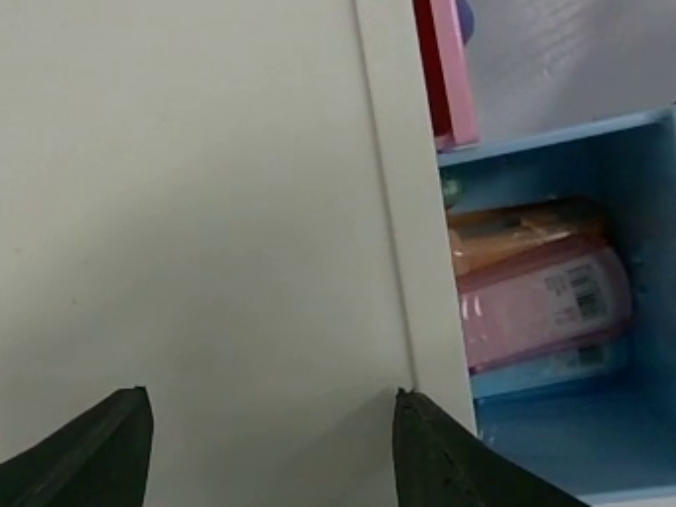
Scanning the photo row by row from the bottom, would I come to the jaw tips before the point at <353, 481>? Nope.
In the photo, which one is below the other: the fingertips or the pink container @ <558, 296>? The fingertips.
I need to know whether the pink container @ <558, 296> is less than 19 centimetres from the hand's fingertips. Yep.
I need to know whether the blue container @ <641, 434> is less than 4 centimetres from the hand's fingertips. Nope.
